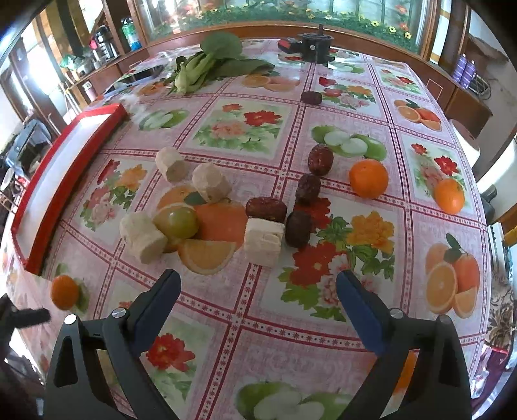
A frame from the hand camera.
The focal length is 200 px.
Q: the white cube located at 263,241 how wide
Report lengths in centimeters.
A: 2.2 centimeters.
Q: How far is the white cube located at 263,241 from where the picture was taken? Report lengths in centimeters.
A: 11.4 centimeters.
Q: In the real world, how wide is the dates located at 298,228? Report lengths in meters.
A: 0.018 meters.
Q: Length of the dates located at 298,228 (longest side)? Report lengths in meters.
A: 0.026 meters.
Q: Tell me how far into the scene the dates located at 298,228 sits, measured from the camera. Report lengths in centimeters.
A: 13.2 centimeters.
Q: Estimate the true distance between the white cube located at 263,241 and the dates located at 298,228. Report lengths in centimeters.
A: 3.1 centimeters.
